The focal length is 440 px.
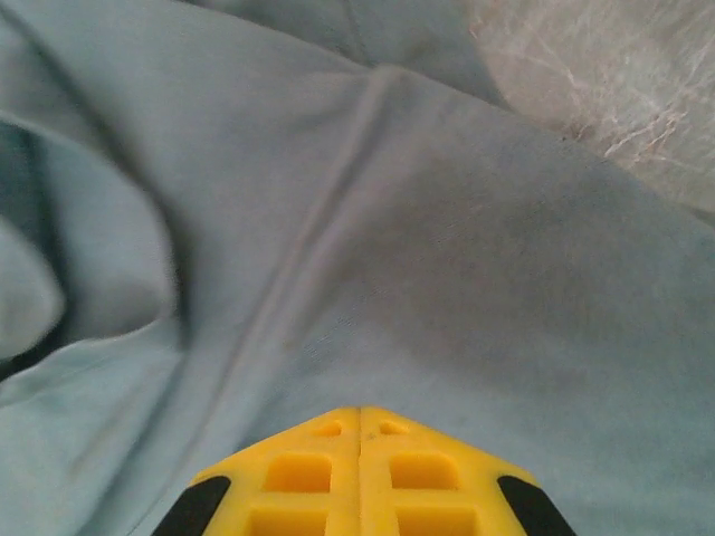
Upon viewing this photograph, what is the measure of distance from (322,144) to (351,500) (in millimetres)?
88

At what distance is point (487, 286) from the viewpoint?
0.369 feet

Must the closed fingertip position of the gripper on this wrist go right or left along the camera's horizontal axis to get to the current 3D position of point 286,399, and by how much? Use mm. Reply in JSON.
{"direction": "left", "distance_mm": 24}

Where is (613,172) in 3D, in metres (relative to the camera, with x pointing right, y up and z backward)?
(0.058, 0.021, -0.099)

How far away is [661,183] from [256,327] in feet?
0.37

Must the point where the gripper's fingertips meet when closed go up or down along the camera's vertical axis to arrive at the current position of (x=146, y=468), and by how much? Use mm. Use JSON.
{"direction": "down", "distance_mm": 42}

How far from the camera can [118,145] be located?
13.4 centimetres

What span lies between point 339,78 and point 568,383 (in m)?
0.10

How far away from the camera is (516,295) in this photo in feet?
0.36

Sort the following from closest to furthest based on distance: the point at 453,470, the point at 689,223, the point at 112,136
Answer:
1. the point at 453,470
2. the point at 689,223
3. the point at 112,136

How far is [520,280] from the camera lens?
11.0 centimetres

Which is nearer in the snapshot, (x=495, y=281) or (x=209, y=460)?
(x=495, y=281)

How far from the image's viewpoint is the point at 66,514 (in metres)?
0.18

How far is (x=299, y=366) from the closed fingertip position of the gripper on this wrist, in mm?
41

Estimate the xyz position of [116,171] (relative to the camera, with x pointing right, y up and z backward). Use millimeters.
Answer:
(-75, 28, -132)

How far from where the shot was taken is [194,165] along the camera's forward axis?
0.422 feet

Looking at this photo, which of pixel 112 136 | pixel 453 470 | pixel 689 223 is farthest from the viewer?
pixel 112 136

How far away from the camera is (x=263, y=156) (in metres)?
0.12

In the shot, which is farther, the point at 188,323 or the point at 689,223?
the point at 188,323

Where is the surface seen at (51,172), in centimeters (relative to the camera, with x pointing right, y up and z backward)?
(-10.3, 3.1, -14.4)

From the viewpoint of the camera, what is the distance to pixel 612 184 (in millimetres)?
100

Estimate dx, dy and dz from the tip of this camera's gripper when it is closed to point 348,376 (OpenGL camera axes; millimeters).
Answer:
(-4, 3, -33)

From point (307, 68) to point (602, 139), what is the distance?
7.5 centimetres

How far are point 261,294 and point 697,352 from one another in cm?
11.3

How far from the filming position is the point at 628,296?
0.10 meters

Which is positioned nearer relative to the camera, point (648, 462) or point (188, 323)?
point (648, 462)

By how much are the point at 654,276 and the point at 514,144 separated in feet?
0.15
